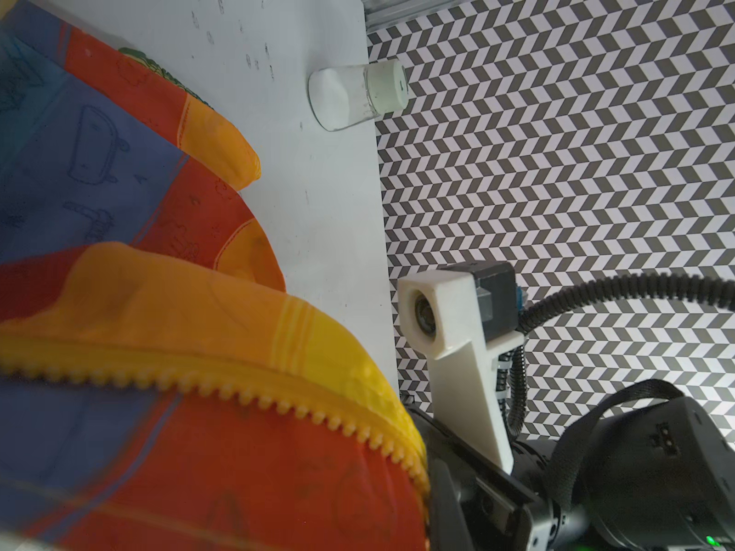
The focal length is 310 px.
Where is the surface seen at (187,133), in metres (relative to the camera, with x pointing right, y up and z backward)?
(-0.118, 0.088, -0.237)

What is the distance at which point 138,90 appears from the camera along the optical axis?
21.4cm

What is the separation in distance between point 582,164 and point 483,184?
0.158 m

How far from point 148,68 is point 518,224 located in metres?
0.516

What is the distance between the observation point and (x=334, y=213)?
454 millimetres

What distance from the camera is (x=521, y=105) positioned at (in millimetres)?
505

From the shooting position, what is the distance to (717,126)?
0.390m

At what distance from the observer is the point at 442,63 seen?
55.6 cm

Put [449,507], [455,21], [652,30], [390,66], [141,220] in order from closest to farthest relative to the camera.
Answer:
[449,507]
[141,220]
[390,66]
[652,30]
[455,21]

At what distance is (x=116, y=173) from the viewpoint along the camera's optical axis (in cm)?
20.5

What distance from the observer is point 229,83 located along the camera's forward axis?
1.024 ft

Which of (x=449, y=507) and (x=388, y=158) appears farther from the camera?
(x=388, y=158)

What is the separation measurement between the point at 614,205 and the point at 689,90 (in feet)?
0.549

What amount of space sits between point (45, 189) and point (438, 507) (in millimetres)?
229

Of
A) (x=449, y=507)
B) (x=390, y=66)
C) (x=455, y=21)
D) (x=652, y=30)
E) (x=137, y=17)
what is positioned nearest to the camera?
(x=449, y=507)

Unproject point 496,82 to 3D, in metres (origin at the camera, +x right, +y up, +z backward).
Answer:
(0.222, 0.303, -0.518)

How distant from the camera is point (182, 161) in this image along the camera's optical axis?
23.2 cm

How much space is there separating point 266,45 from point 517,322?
1.218ft

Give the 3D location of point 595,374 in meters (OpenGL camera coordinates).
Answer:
(0.428, -0.172, -0.514)

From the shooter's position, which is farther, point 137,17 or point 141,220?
point 137,17

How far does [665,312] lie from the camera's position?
45.4cm

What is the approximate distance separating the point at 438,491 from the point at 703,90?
25.28 inches

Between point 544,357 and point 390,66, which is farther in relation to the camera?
point 544,357
